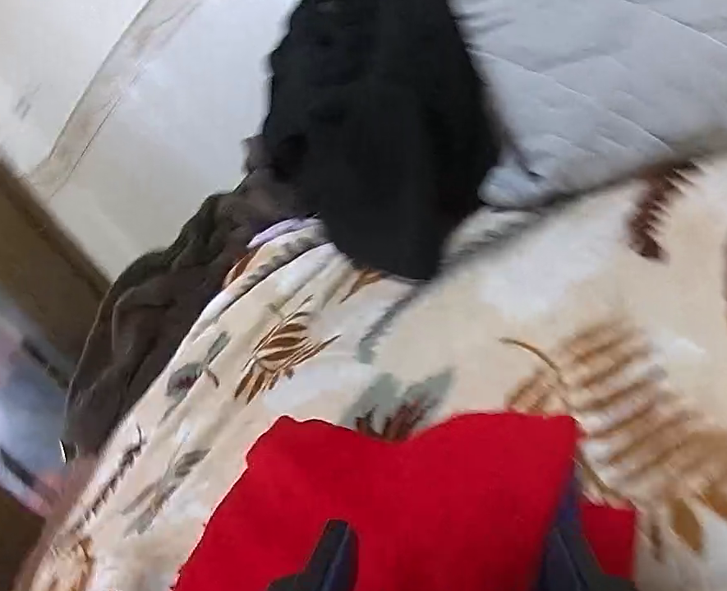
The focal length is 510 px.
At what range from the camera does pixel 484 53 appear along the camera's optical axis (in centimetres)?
38.8

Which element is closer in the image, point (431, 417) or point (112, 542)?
point (431, 417)

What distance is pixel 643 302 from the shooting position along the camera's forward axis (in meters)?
0.248

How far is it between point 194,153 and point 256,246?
0.460 meters

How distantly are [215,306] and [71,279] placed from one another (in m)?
0.707

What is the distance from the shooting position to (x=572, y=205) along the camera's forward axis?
0.380 metres

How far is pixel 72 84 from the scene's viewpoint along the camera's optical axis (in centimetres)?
96.3

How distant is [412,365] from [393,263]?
0.474ft

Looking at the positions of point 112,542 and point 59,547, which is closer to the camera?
point 112,542

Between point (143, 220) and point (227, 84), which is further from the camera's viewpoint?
point (143, 220)

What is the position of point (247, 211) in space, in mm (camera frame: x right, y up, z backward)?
(-173, 128, -736)

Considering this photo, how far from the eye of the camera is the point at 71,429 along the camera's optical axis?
2.351ft

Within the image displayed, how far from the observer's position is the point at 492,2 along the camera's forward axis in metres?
0.372

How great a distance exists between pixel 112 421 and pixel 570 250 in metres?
0.701

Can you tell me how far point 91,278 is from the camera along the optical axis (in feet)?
3.872

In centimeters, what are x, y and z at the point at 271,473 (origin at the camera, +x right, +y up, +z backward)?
(-5.1, -9.2, -25.3)

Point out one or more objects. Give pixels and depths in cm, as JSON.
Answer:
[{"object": "dark brown cloth", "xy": [143, 315], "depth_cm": 74.2}, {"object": "black garment", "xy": [381, 126], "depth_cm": 42.6}, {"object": "grey quilted cover", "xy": [644, 19], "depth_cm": 30.3}]

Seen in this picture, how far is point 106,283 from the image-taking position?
120.8 centimetres
